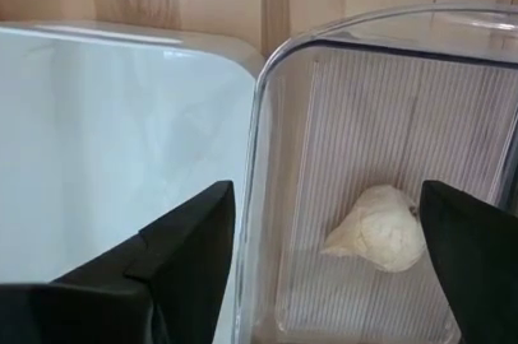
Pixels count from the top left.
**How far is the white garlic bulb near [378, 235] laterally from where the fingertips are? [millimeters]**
Should be 38 mm right.

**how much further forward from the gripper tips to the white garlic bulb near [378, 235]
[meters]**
Around 0.096 m forward.

